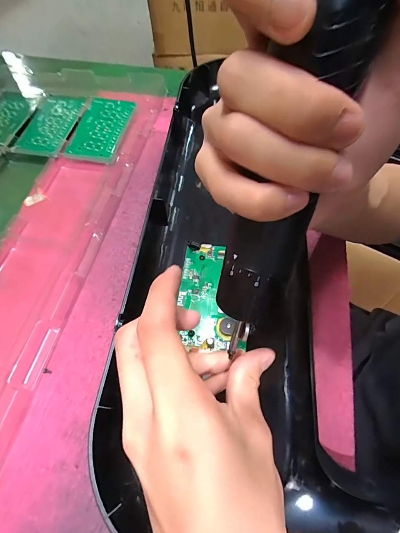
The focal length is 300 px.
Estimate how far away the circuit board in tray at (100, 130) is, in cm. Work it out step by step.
Opposite edges: (113, 98), (86, 160)
Real size ≈ 8.6 cm
Size in pixels = √((113 - 86)² + (160 - 98)²) = 68 px
Depth = focal length · real size / size in pixels = 300 · 8.6 / 68 = 37.9 cm
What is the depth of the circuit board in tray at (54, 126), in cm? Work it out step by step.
Opposite edges: (13, 150), (85, 100)
Real size ≈ 11.4 cm
Size in pixels = √((85 - 13)² + (150 - 100)²) = 88 px
Depth = focal length · real size / size in pixels = 300 · 11.4 / 88 = 38.9 cm
